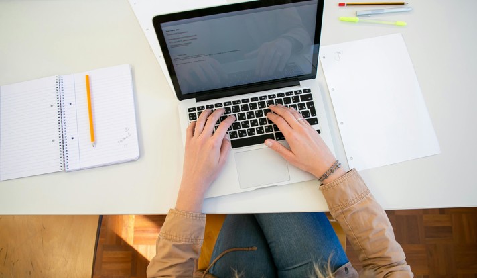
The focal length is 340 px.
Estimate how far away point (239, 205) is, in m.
0.703
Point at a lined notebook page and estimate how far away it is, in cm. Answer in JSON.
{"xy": [104, 118], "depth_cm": 76.1}
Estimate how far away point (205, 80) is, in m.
0.707
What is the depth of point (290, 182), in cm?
70.4
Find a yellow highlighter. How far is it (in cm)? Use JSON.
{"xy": [372, 21], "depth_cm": 80.2}
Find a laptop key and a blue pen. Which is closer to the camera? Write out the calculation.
Laptop key: at (250, 140), depth ≈ 72.2 cm
Blue pen: at (383, 11), depth ≈ 80.2 cm
Compare the depths: 72.2 < 80.2
Closer to the camera: laptop key
